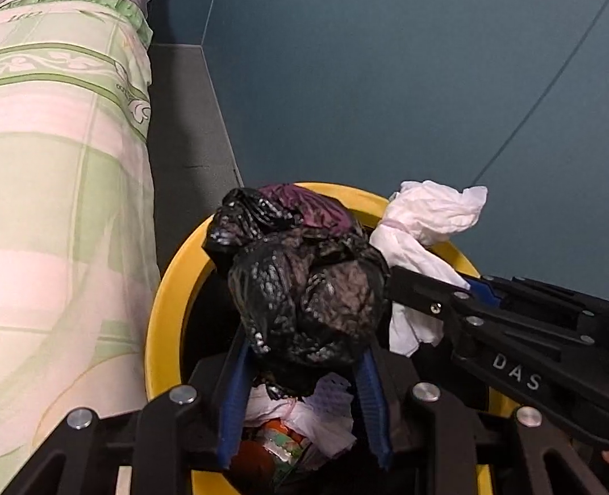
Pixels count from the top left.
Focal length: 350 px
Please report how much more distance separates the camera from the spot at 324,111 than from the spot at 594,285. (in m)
0.360 metres
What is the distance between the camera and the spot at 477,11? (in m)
0.286 metres
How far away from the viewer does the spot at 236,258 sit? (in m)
0.102 metres
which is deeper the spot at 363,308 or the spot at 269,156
the spot at 269,156
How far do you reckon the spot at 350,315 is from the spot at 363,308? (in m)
0.005 metres
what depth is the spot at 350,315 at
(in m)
0.093 metres
